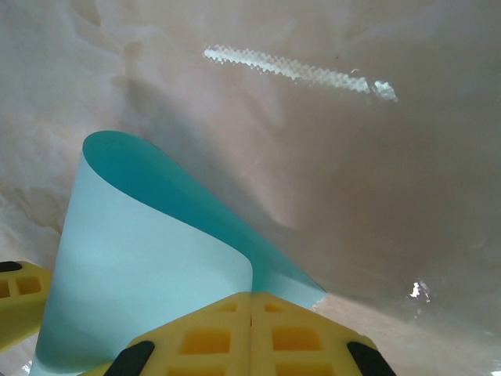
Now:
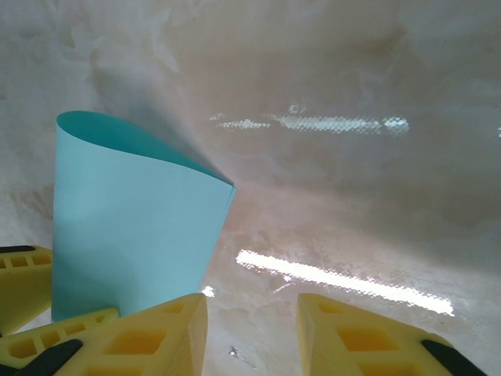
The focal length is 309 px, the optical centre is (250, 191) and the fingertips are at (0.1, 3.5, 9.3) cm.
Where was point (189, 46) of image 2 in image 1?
[312, 96]
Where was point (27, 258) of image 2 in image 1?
[10, 281]
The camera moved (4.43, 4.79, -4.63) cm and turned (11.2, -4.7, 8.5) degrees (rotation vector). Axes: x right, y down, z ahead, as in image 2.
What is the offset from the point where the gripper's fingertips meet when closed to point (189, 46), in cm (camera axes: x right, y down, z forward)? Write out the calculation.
In image 1: (312, 96)
Lens distortion: small
Corrected for the turn = (312, 96) rotated by (-11.2, 4.7, -8.5) degrees = (326, 148)
Shift in x = 326 - 189 = 137 px
Pixels from centre = 326 - 250 = 76 px
Depth = (focal length × move right - pixels from centre × move ahead) / shift = (309 × 4.43 - 76 × (-4.63)) / 137 = (1368.87 - (-351.88)) / 137 = 1720.75 / 137 = 12.6 cm
Right of the camera = (x - centre x) × depth / focal length = (189 - 250) × 12.6 / 309 = -2.5 cm
Down from the camera = (y - centre y) × depth / focal length = (46 - 191) × 12.6 / 309 = -5.9 cm
From the fingertips = (right, down, depth) - fingertips = (-2.5, -5.9, 12.6) - (0.1, 3.5, 9.3) = (-2.6, -9.4, 3.3) cm
Would the fingertips close on that exact spot? no
